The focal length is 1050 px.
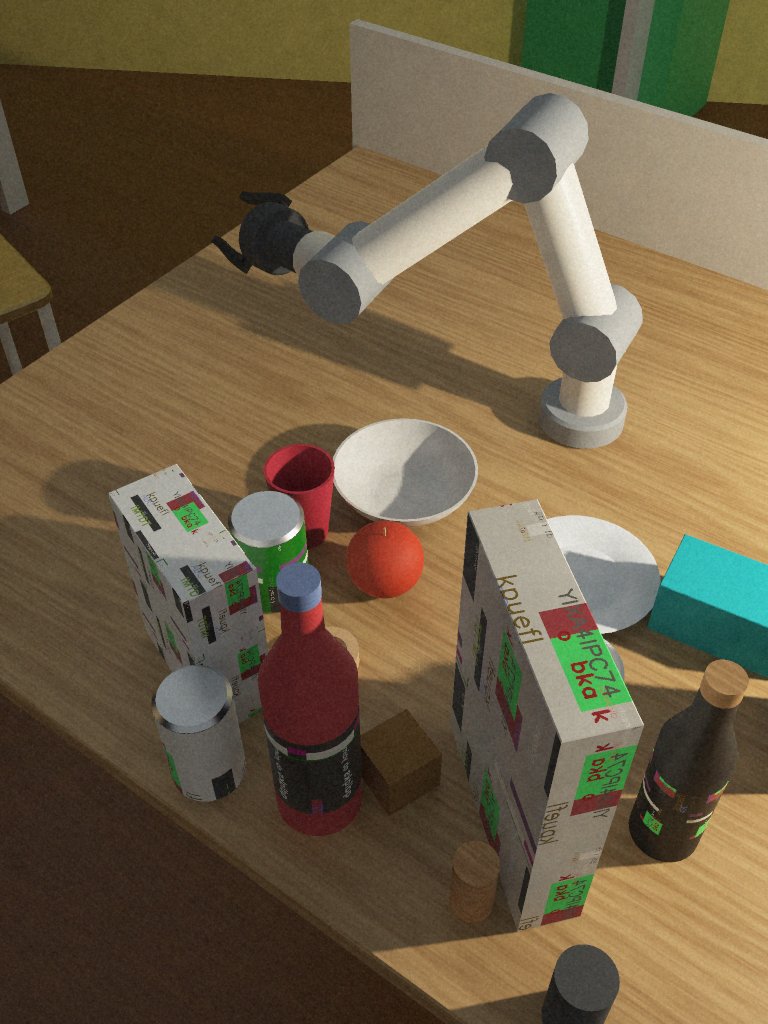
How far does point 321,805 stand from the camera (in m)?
0.86

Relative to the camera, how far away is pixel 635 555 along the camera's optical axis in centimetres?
110.3

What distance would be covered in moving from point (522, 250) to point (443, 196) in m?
0.48

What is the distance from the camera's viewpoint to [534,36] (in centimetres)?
345.3

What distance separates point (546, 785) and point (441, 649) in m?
0.36

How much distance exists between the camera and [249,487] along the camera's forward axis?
3.902 ft

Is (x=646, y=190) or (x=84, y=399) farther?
(x=646, y=190)

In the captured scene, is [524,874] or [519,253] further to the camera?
[519,253]

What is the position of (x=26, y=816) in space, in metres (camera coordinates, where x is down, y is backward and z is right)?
(0.535, -1.838, -0.629)

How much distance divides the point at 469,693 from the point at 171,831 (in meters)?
1.12

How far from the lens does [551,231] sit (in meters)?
1.07

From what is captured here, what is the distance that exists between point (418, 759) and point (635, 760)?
208 mm

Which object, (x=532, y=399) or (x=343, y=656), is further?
(x=532, y=399)

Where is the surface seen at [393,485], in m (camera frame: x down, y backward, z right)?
(-0.030, -1.185, 0.011)

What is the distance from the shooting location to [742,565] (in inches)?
40.04

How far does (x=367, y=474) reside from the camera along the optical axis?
119.2 cm

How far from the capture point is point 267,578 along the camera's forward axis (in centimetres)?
102.0
